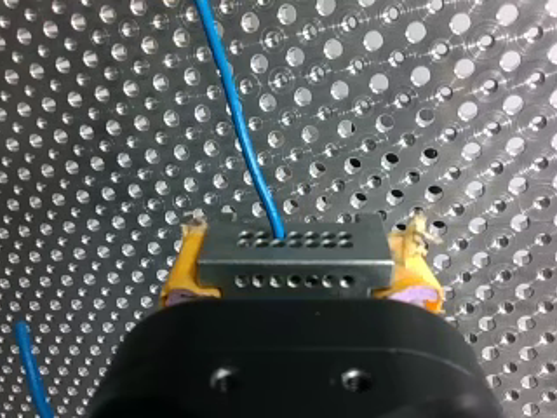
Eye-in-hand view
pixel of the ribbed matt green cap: ribbed matt green cap not found
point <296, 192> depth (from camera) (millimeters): 296
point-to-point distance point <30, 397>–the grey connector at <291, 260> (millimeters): 427
